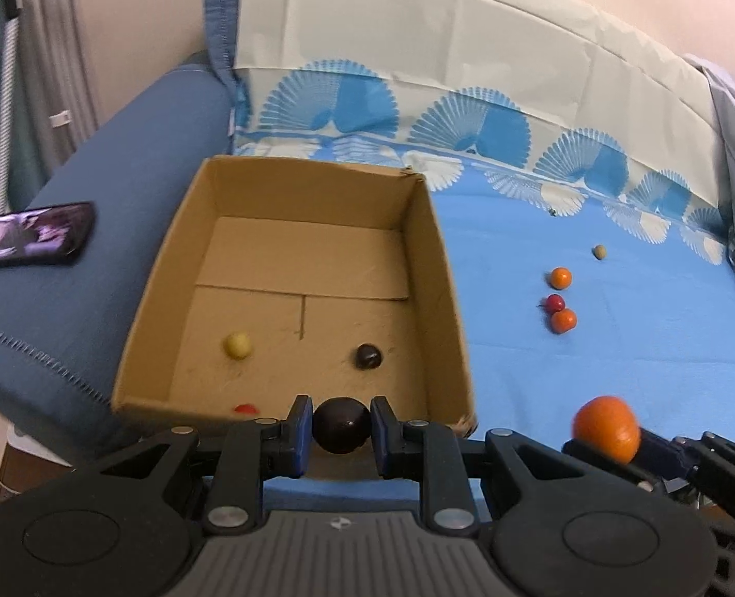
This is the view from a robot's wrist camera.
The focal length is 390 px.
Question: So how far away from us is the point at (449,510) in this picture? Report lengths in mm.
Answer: 61 mm

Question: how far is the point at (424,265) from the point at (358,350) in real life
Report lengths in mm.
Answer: 126 mm

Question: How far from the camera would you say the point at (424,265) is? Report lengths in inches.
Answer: 17.3 in

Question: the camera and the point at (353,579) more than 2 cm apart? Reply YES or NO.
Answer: YES

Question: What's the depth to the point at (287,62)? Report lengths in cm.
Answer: 60.8 cm

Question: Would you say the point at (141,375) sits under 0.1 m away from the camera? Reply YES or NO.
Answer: NO

